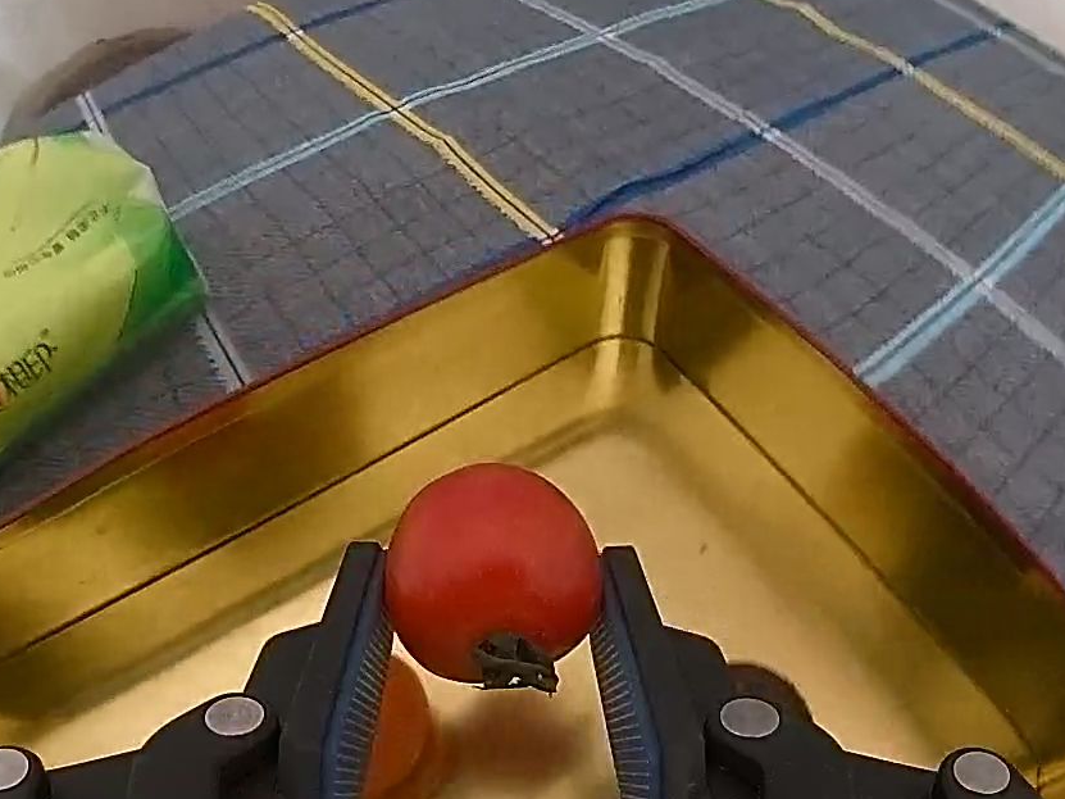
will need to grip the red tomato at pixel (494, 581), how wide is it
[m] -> about 0.030 m
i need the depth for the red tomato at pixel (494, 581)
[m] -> about 0.102 m
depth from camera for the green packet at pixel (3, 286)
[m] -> about 0.200 m
